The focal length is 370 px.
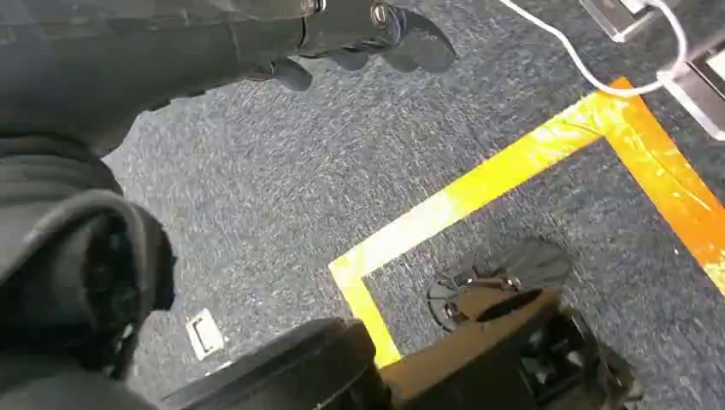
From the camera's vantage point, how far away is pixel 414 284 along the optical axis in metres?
0.65

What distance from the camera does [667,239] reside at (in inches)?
18.35

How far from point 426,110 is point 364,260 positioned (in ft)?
0.98

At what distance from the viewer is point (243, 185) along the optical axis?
864mm

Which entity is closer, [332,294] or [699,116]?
[699,116]

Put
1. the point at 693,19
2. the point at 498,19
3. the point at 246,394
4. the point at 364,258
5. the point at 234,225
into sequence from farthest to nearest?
the point at 234,225 > the point at 364,258 > the point at 498,19 > the point at 693,19 > the point at 246,394

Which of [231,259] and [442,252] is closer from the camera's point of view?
[442,252]

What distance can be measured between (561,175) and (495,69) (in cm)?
19.0

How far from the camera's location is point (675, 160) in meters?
0.46

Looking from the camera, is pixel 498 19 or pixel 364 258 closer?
pixel 498 19

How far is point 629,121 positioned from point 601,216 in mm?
131

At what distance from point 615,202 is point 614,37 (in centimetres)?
22.2

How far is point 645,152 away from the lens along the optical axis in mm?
474

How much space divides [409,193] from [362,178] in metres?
0.10

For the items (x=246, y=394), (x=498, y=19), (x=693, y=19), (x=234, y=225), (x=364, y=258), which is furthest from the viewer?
(x=234, y=225)

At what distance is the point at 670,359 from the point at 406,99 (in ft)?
1.75

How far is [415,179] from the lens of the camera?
2.096 feet

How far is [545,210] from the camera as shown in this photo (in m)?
0.54

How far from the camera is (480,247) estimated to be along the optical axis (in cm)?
58.8

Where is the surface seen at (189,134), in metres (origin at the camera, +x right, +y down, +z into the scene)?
(-0.470, -0.190, 0.955)

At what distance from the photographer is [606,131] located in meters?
0.49

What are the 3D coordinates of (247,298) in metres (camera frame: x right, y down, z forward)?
(-0.293, 0.222, 0.883)

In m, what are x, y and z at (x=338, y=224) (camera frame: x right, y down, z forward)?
(-0.059, 0.035, 0.730)
